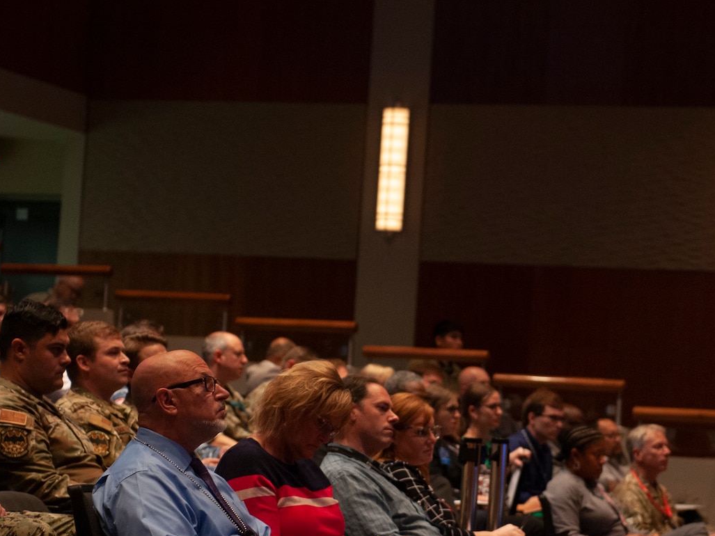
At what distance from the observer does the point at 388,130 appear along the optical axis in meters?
10.9

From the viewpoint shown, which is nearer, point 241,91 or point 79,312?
point 79,312

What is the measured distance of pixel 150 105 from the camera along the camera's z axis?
452 inches

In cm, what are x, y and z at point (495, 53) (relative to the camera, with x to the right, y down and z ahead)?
(106, -165, 1084)

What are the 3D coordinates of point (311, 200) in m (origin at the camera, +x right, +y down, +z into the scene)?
(-0.36, -0.53, 11.10)

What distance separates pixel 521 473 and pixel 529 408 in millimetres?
402

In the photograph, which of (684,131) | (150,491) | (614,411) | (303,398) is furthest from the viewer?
(684,131)

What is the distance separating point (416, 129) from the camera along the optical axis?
10914 millimetres

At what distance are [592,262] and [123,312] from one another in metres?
3.53

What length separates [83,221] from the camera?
11.6m

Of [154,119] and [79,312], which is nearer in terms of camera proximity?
[79,312]

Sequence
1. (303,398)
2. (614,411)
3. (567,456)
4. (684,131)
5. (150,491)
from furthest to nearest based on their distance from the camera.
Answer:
(684,131)
(614,411)
(567,456)
(303,398)
(150,491)

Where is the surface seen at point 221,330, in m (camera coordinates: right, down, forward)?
(-0.89, 0.41, 9.21)

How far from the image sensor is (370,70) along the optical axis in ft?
36.3

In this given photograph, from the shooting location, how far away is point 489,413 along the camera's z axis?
21.1 feet

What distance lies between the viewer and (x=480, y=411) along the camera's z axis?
6448 millimetres

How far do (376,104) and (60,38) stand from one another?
257 cm

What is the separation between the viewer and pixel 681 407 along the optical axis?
33.7 ft

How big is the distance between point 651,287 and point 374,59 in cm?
280

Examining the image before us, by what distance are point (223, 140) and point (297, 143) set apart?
0.62 metres

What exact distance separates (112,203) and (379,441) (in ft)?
25.5

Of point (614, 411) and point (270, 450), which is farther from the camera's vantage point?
point (614, 411)

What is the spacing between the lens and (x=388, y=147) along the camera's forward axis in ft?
35.6
